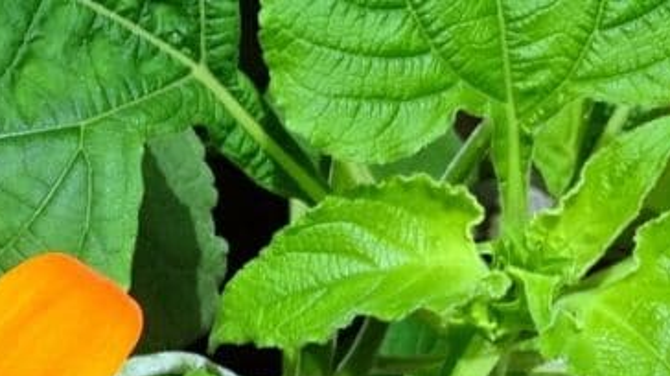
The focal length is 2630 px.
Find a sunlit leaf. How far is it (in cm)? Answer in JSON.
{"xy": [358, 266], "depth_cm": 33.4}
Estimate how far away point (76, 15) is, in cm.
34.9
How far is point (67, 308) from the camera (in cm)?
29.7
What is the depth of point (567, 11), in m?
0.333
